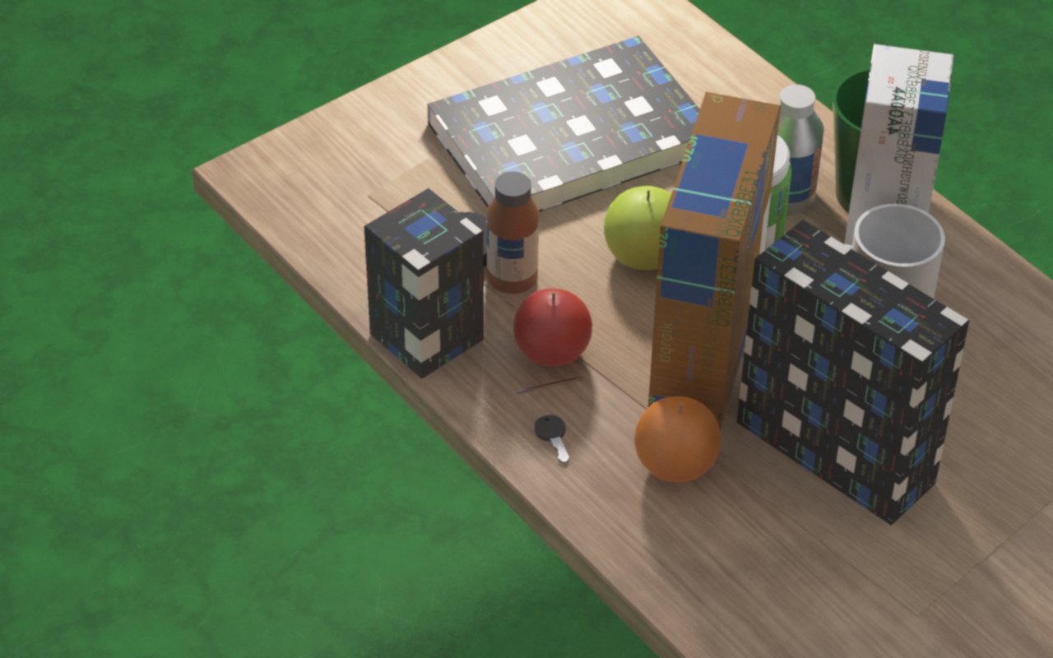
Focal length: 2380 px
Judge whether the bottle near (x=512, y=235) lies more than 120 cm away from the camera. Reply YES or NO.
YES

From where this photo was taken, how far away is the box near (x=424, y=282)?
About 189 cm

Answer this for the image: the book near (x=569, y=124) closer to the camera than the spot at (x=337, y=418)? Reply YES or NO.
YES

In three-dimensional space, how far apart are the box near (x=424, y=282) and the bottle near (x=512, y=235)?
About 12 cm

I'd like the distance from the camera to the spot at (x=420, y=359).
About 195 cm

Give me the depth of the spot at (x=354, y=366).
About 284 cm

Which of the spot at (x=396, y=397) and the spot at (x=635, y=198) is the camera farther from?
The spot at (x=396, y=397)

